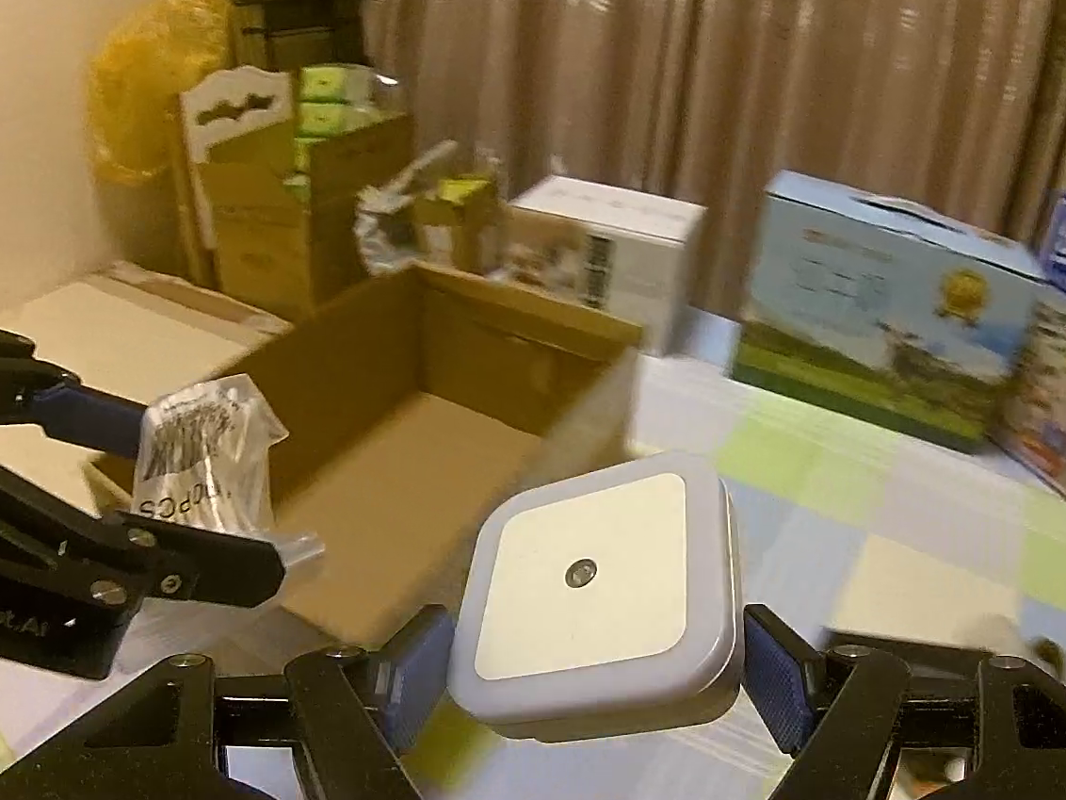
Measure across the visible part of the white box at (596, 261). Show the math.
True size ≈ 19.0 cm
Edge pixels: (509, 242), (688, 282)
Size in pixels = √((688 − 509)² + (282 − 242)²) = 183 px
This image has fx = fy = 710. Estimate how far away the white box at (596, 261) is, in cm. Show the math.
Depth = focal length × true size / size in pixels = 710 × 19.0 / 183 = 73.7 cm
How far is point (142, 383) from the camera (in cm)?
106.7
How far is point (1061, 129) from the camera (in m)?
1.102
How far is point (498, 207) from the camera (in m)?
1.299
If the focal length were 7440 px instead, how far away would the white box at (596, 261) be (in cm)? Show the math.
Depth = focal length × true size / size in pixels = 7440 × 19.0 / 183 = 772.5 cm
